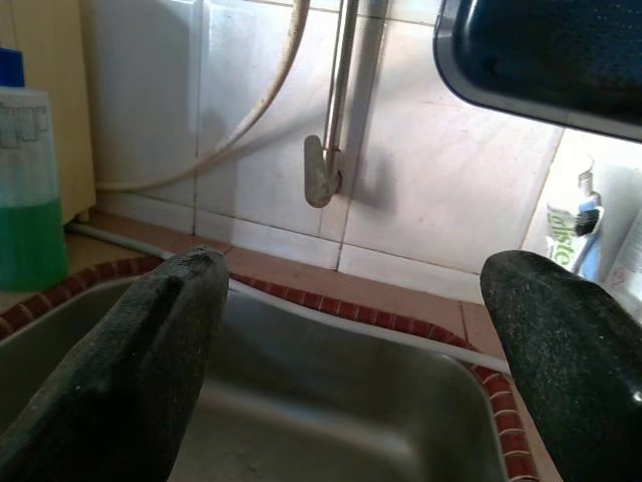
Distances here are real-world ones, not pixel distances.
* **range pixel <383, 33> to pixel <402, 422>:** 390 mm
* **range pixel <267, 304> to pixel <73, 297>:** 183 mm
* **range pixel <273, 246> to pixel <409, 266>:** 165 mm
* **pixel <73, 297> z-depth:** 377 mm
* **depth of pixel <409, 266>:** 464 mm
